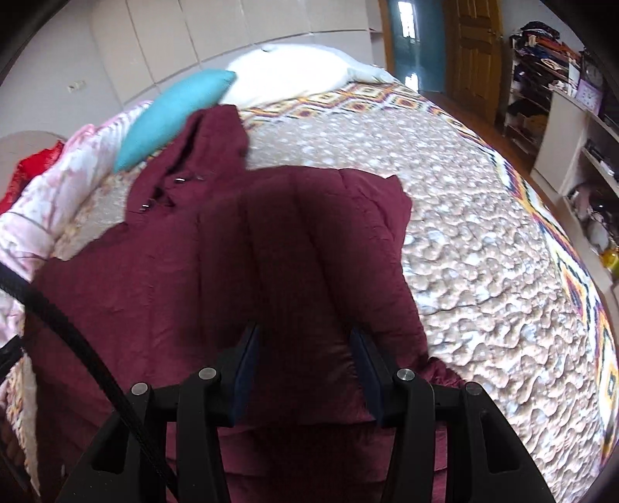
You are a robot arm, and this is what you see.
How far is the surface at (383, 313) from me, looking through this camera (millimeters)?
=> around 116 millimeters
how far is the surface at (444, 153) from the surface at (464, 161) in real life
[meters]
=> around 0.030 meters
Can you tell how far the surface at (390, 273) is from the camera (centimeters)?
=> around 12.5 centimeters
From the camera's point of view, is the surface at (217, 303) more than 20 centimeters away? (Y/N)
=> N
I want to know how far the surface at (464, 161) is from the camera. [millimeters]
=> around 236 millimeters
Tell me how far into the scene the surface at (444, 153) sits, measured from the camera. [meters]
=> around 0.254 meters
